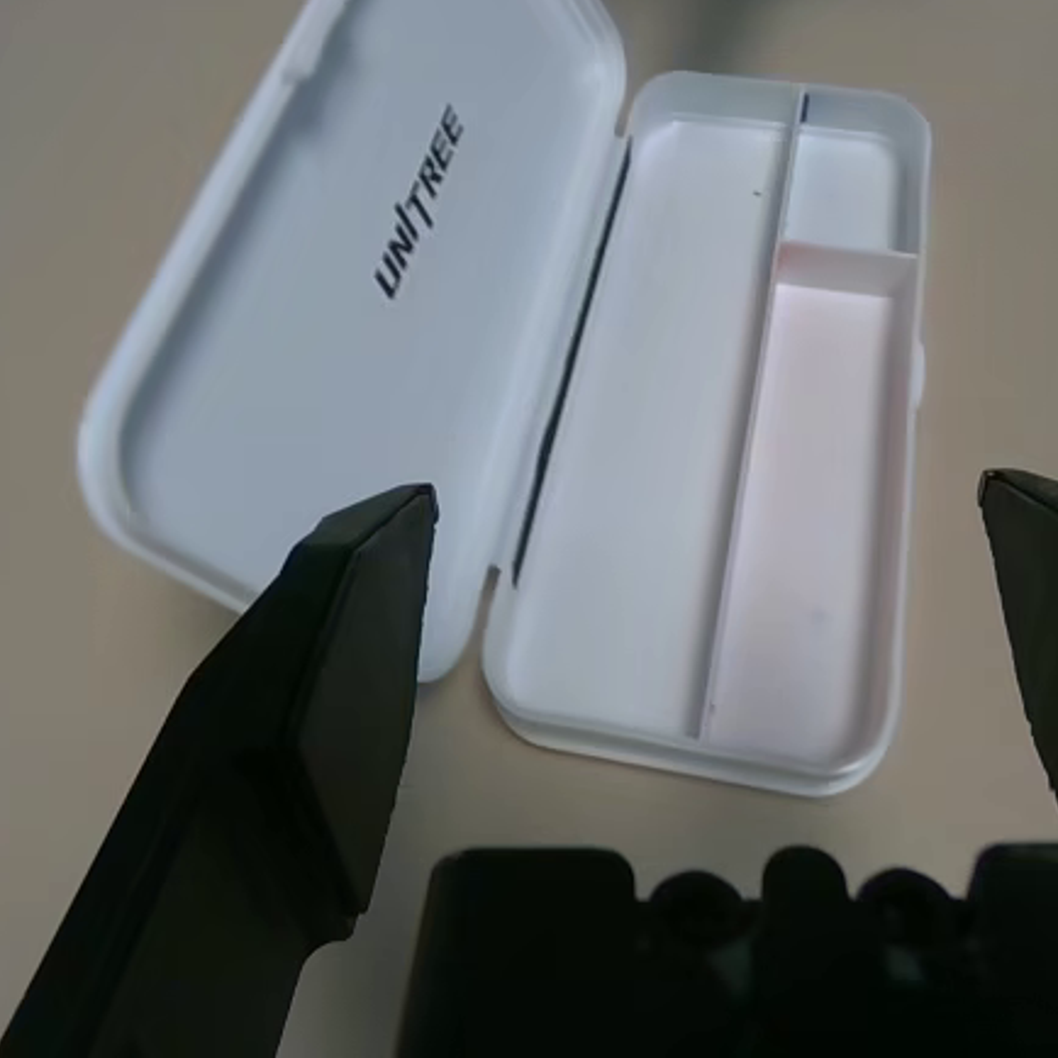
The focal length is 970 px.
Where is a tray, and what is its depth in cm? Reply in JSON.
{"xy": [732, 498], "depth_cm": 22.6}
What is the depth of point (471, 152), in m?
0.223
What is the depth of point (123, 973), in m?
0.061
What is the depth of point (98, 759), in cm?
19.8
